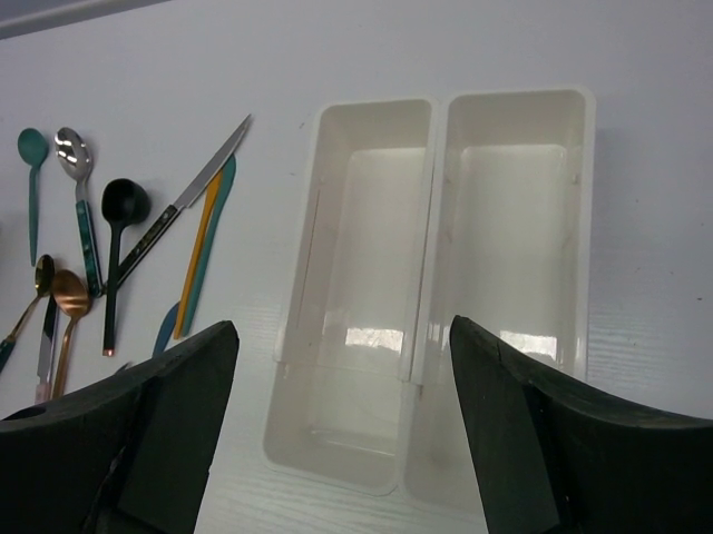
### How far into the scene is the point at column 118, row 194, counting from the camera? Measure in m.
0.441

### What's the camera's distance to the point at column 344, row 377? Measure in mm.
339

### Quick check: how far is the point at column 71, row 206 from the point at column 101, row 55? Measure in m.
0.204

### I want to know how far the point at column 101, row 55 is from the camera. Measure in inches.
21.5

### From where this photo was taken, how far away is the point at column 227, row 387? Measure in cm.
13.5

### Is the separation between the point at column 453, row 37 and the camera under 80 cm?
yep

